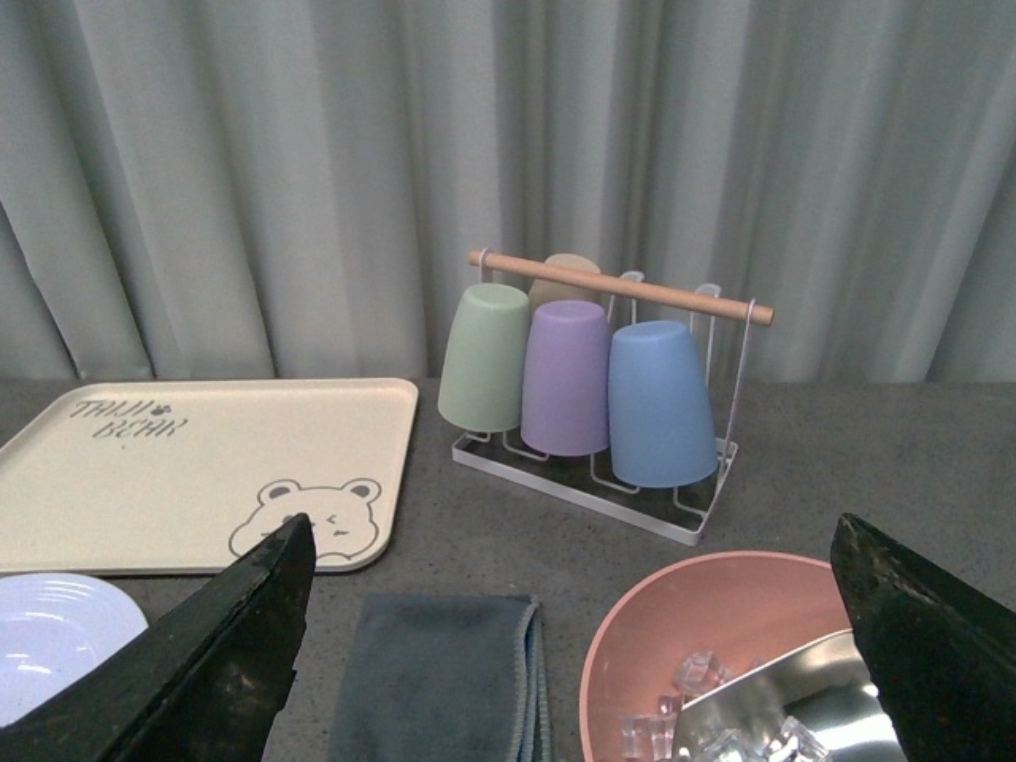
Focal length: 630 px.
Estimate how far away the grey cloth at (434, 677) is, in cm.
39.3
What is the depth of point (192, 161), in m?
0.593
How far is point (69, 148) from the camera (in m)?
0.600
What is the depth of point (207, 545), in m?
0.500
